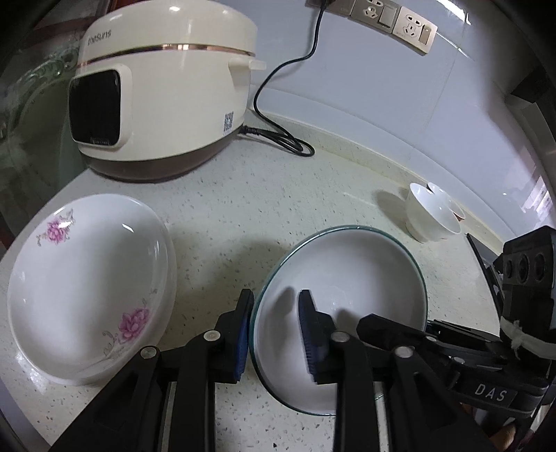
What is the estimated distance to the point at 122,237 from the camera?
13.5 cm

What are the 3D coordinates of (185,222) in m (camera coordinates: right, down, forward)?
(-0.083, -0.014, 0.188)

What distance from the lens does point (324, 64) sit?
0.967 feet

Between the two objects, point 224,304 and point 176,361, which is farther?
point 224,304

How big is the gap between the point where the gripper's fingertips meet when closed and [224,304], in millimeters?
41

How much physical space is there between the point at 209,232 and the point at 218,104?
0.137 m

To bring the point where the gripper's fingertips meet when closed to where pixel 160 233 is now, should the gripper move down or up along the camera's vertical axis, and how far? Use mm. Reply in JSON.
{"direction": "up", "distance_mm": 37}

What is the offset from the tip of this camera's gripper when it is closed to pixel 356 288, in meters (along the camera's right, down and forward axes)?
(0.055, -0.001, 0.003)

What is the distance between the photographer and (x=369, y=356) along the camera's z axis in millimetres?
69

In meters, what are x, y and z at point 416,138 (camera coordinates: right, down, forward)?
(0.299, -0.208, 0.341)

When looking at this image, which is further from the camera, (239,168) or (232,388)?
(239,168)

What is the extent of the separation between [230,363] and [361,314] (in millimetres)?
101

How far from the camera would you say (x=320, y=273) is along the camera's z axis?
130 mm

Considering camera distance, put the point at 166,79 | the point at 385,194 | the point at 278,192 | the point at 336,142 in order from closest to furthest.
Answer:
1. the point at 166,79
2. the point at 278,192
3. the point at 385,194
4. the point at 336,142

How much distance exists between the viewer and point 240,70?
18.1 cm

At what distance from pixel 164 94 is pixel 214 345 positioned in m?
0.192

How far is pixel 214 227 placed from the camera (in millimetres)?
193

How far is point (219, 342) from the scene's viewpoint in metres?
0.074

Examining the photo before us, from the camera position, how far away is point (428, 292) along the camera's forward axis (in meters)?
0.204

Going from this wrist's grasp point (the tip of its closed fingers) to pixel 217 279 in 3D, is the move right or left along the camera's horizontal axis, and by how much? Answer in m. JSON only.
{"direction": "left", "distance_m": 0.043}

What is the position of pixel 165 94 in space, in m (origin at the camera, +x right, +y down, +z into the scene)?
(-0.095, -0.125, 0.137)

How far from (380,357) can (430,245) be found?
297 mm

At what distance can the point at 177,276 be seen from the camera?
0.493 ft

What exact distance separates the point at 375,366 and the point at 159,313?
0.108m

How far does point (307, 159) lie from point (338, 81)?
17.6 centimetres

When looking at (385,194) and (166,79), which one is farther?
(385,194)

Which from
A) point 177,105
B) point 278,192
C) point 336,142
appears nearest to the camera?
point 177,105
